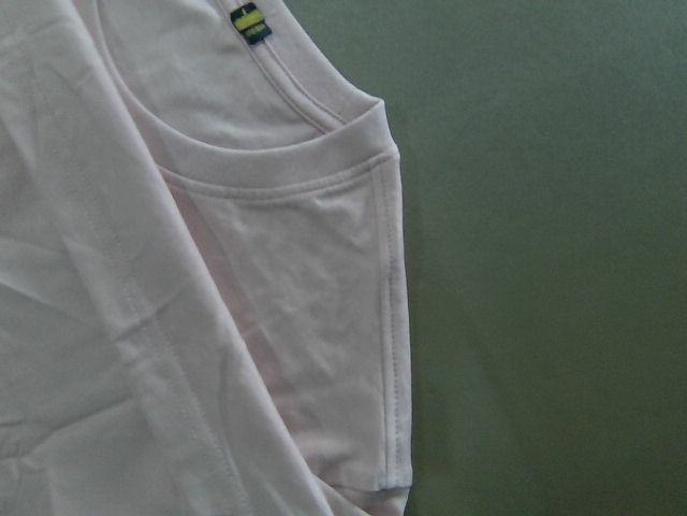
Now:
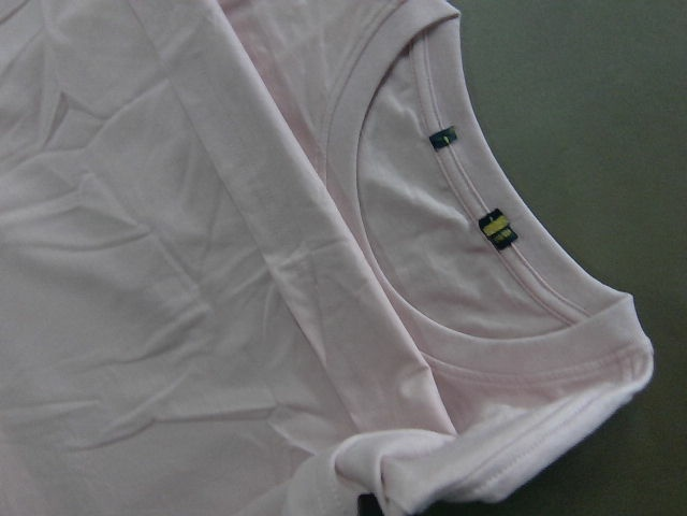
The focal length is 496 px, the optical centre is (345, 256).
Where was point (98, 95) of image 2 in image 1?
out of view
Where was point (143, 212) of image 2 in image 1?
out of view
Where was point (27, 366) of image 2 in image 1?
out of view
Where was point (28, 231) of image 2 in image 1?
out of view
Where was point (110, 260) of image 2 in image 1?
out of view
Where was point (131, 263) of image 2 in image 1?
out of view
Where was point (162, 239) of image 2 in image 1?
out of view
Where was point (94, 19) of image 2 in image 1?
out of view
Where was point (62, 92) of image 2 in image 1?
out of view
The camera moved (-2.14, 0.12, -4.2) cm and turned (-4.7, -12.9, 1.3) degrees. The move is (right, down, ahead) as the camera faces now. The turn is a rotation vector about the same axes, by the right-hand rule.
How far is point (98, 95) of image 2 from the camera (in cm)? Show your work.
In image 1: out of view, so can't triangulate
Depth by eye ≈ 28.0 cm
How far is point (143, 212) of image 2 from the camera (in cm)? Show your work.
In image 1: out of view, so can't triangulate
Depth by eye ≈ 27.5 cm
